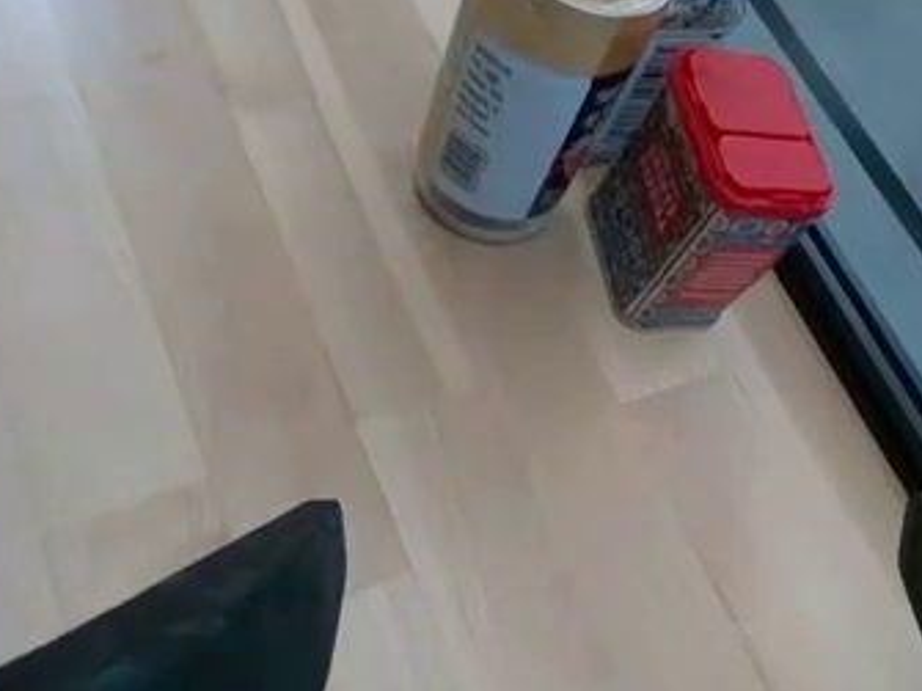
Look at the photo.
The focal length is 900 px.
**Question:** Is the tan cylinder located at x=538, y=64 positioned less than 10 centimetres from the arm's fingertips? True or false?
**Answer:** False

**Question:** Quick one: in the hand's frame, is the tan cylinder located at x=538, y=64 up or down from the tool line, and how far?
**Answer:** Up: 5.5 centimetres

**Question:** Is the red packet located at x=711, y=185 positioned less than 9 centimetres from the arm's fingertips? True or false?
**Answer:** False

